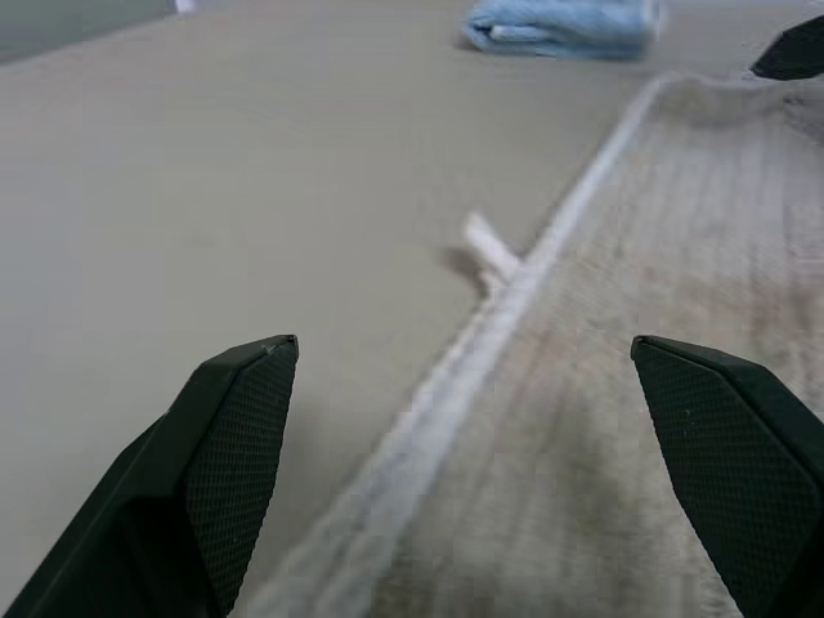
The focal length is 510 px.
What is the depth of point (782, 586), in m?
0.062
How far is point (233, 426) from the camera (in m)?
0.071
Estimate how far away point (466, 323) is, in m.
0.183
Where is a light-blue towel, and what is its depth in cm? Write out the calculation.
Position in the image: (564, 28)
Edges: (464, 29), (655, 29)
Span in the image = 655 - 464 = 191 px
Physical span ≈ 16.4 cm
Depth = focal length · physical span / span in the image = 510 · 16.4 / 191 = 43.8 cm
